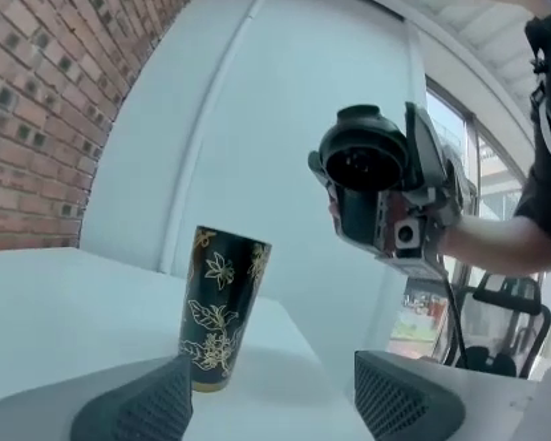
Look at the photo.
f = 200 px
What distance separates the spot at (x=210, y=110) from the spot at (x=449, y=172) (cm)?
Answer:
Going straight from the spot at (x=210, y=110) to the spot at (x=449, y=172) covers 78.7 centimeters.
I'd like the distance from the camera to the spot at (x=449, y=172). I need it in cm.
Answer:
The spot at (x=449, y=172) lies at roughly 17.6 centimeters from the camera.
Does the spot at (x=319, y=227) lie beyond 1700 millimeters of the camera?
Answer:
no
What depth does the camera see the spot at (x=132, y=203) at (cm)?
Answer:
The spot at (x=132, y=203) is at a depth of 65.6 centimeters.
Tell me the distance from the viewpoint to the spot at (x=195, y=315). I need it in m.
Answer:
The spot at (x=195, y=315) is at a depth of 0.166 meters.
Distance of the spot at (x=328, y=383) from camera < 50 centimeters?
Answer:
yes
